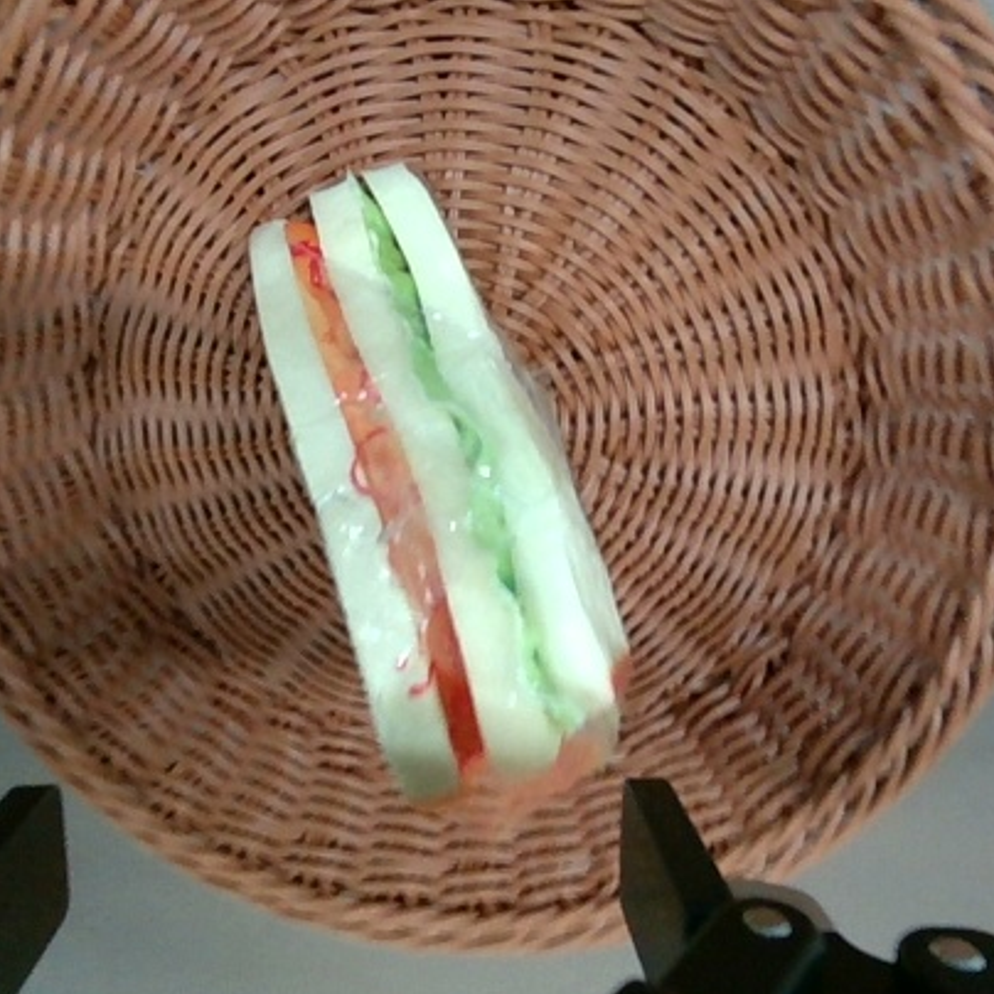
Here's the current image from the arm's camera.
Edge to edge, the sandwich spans 5.3 cm.
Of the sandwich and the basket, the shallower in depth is the sandwich.
